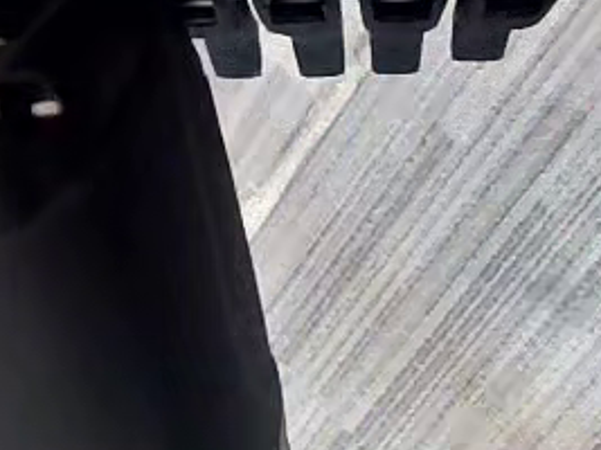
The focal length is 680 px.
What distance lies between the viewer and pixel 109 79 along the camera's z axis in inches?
1.93

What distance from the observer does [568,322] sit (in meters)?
0.552

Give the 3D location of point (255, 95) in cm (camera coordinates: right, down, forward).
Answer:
(-4.7, -13.1, 67.5)

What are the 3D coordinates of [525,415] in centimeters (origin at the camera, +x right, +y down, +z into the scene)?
(18.5, 15.5, 56.9)

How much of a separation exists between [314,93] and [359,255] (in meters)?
0.161

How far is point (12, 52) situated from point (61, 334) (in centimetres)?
2.0

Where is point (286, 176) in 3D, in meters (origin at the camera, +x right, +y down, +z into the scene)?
(-0.014, -0.048, 0.660)

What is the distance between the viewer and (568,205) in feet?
1.795

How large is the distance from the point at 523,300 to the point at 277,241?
0.770 feet

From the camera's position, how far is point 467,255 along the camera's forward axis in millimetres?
583

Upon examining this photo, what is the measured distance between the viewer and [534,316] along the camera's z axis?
22.11 inches

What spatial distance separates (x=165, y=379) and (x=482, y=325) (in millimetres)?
557

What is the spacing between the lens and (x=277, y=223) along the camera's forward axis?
665 millimetres

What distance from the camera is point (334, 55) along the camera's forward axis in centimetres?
16.5

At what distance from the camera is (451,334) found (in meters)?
0.592

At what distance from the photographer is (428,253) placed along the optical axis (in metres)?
0.597

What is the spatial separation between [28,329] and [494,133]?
560 millimetres

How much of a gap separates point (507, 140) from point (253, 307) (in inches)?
20.76
